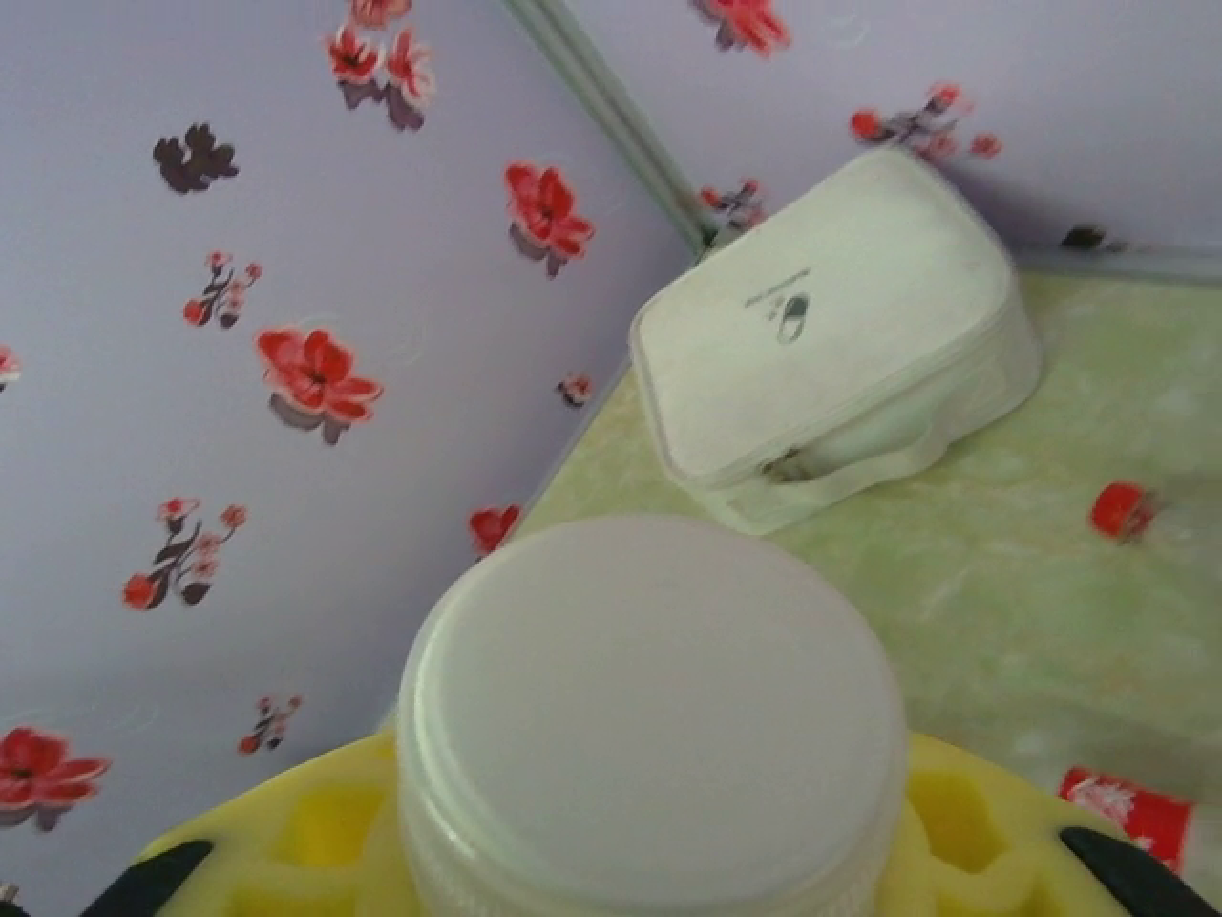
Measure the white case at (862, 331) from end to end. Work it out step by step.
True size ≈ 25.4 cm
Endpoints: (664, 465), (997, 242)
Apparent size = √((997 - 664)² + (465 - 242)²) = 401 px
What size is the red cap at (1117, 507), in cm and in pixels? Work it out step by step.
True size ≈ 2.9 cm
Endpoints: (1097, 497), (1149, 523)
Apparent size = √((1149 - 1097)² + (523 - 497)²) = 58 px
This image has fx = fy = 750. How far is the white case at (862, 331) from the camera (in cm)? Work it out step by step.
Depth = focal length × true size / apparent size = 750 × 25.4 / 401 = 47.5 cm
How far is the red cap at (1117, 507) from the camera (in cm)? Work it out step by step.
Depth = focal length × true size / apparent size = 750 × 2.9 / 58 = 37.5 cm
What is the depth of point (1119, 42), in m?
0.408
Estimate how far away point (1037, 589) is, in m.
0.425
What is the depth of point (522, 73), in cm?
68.7
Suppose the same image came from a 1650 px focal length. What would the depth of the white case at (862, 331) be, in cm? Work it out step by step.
Depth = focal length × true size / apparent size = 1650 × 25.4 / 401 = 104.5 cm
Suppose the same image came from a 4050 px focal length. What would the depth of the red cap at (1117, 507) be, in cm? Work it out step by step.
Depth = focal length × true size / apparent size = 4050 × 2.9 / 58 = 202.5 cm
